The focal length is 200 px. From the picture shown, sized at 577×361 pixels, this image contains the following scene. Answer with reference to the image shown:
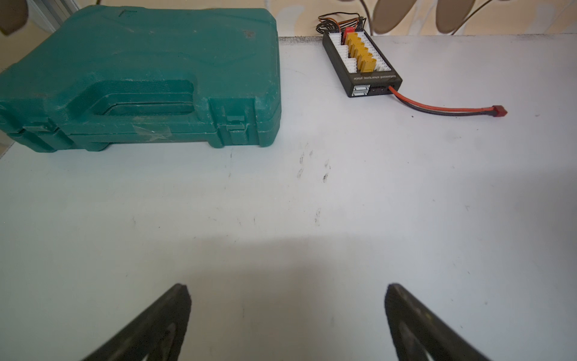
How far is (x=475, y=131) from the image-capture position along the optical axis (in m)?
0.23

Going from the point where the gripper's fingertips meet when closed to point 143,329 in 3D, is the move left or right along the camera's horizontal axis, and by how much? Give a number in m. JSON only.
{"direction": "left", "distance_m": 0.048}

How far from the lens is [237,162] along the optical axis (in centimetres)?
19.7

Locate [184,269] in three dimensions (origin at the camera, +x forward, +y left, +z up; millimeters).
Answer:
(145, 74, -61)

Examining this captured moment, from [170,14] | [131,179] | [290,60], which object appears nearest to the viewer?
[131,179]

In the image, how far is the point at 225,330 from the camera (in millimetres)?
127

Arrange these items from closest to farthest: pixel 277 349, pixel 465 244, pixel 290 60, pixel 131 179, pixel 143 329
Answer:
pixel 143 329
pixel 277 349
pixel 465 244
pixel 131 179
pixel 290 60

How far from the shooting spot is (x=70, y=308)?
0.13m

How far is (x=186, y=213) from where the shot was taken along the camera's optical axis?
0.17 m

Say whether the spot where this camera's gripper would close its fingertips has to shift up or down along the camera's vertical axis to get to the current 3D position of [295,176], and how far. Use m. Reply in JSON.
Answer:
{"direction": "up", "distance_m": 0.053}

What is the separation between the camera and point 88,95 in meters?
0.18

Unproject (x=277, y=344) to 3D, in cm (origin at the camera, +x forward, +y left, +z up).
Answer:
(12.4, 0.6, -9.5)

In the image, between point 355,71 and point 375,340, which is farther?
point 355,71

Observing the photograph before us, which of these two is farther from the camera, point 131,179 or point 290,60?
point 290,60

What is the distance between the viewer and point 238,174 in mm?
190

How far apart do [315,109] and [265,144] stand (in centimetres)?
8.2

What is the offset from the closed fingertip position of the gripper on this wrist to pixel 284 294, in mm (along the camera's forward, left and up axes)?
(43, 2, -24)

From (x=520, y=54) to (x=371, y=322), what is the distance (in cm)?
47.0

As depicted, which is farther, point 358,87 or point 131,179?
point 358,87

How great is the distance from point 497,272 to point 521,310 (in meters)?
0.02

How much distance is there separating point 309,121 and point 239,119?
8.6 cm

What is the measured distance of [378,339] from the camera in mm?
126

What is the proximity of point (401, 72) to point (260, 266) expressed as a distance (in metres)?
0.31

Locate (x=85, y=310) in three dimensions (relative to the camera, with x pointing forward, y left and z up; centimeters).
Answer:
(13.0, 13.2, -8.0)

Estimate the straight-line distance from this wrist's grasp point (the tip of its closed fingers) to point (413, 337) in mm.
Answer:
51

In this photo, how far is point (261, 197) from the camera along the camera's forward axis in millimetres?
177
